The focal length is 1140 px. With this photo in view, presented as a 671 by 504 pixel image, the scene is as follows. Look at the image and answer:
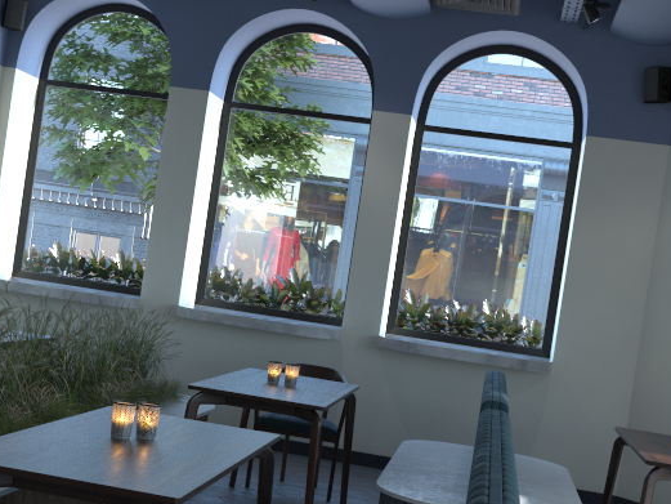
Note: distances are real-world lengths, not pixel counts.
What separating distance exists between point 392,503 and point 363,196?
3.81m

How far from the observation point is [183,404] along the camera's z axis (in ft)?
23.1

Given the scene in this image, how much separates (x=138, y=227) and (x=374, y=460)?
9.09 feet

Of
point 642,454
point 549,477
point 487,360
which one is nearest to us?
point 642,454

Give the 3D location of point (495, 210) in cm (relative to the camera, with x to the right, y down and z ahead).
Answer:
(126, -32, 907)

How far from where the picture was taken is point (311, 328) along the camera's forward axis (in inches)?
333

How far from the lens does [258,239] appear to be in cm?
933

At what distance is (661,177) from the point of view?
8.42 m

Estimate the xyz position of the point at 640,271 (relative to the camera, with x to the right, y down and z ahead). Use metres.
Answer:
(2.22, 0.14, 8.41)

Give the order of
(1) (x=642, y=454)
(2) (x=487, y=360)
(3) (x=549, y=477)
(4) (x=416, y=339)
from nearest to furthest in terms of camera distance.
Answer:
(1) (x=642, y=454) < (3) (x=549, y=477) < (2) (x=487, y=360) < (4) (x=416, y=339)

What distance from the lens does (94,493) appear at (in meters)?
3.17

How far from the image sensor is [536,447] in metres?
8.46

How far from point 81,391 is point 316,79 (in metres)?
3.79

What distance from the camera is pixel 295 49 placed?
935cm

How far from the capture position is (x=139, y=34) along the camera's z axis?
9538 millimetres

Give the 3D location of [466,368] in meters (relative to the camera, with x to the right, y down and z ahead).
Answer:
(0.98, 0.87, 8.56)

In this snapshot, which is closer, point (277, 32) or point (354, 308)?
point (354, 308)

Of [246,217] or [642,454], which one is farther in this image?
[246,217]

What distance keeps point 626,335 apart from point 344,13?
10.5 ft

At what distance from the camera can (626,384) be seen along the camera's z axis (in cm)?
839

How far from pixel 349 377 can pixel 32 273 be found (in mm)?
2909

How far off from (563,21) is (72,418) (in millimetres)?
5664

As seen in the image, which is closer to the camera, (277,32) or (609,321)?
(609,321)
